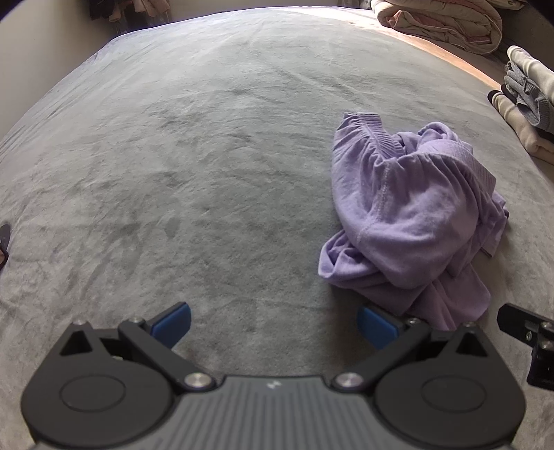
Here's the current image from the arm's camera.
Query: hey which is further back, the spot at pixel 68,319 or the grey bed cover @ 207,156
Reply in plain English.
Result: Ranking the spot at pixel 68,319 and the grey bed cover @ 207,156 by depth, the farther comes out as the grey bed cover @ 207,156.
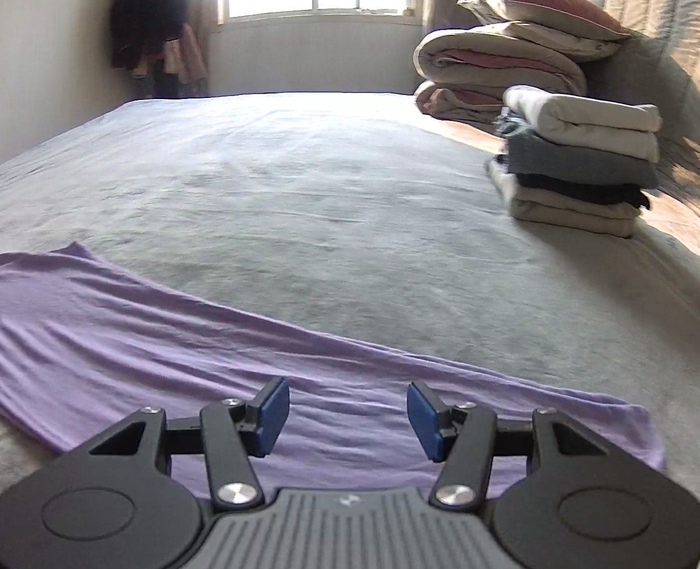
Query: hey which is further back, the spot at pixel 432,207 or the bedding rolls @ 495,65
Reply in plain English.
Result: Ranking the spot at pixel 432,207 and the bedding rolls @ 495,65 by depth, the farther comes out as the bedding rolls @ 495,65.
